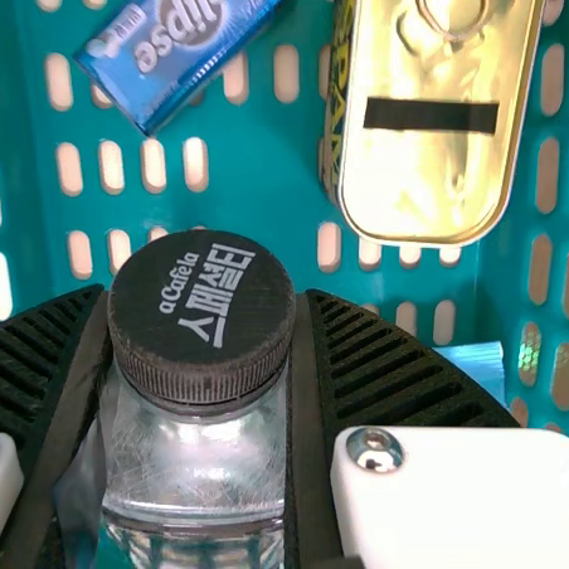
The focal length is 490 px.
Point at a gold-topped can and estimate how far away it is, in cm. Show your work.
Location: (441, 121)
Opposite edges: (328, 93), (524, 109)
Apparent size = sqrt((524 - 328)^2 + (109 - 93)^2) = 197 px
Real size ≈ 6.1 cm
Distance = focal length * real size / apparent size = 490 * 6.1 / 197 = 15.2 cm
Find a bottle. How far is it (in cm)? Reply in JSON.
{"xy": [198, 450], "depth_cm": 10.0}
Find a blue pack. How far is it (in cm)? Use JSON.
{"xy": [190, 37], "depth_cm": 16.9}
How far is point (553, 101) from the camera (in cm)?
16.8
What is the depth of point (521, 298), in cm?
19.1
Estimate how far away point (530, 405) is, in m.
0.190
